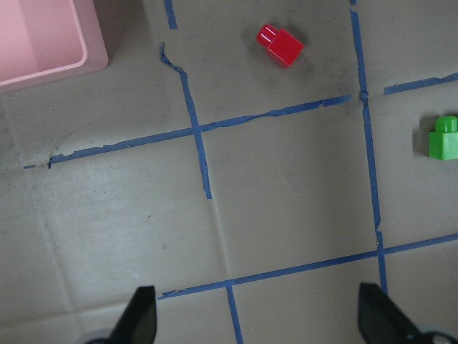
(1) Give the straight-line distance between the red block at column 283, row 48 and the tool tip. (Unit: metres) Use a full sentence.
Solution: From the fingertips, the distance to the red block at column 283, row 48 comes to 0.340 m.
